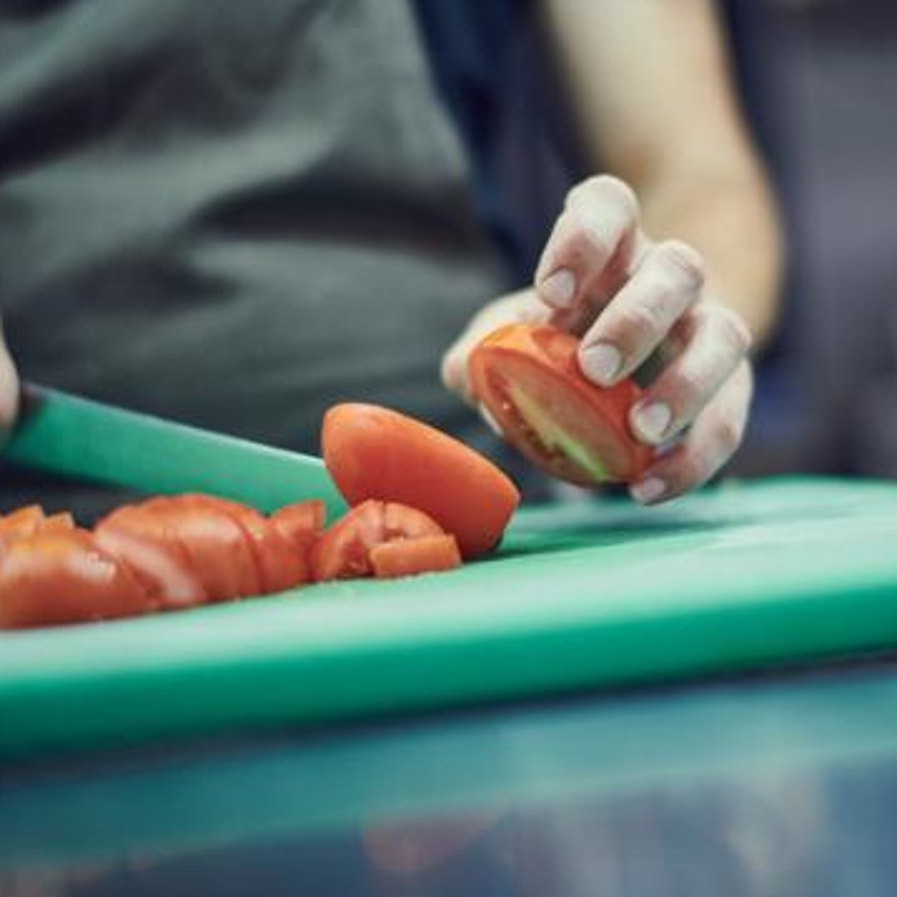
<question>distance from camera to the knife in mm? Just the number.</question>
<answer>911</answer>
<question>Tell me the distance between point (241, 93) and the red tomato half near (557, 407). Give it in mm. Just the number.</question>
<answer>327</answer>
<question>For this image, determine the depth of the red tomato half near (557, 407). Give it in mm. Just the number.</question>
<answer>862</answer>
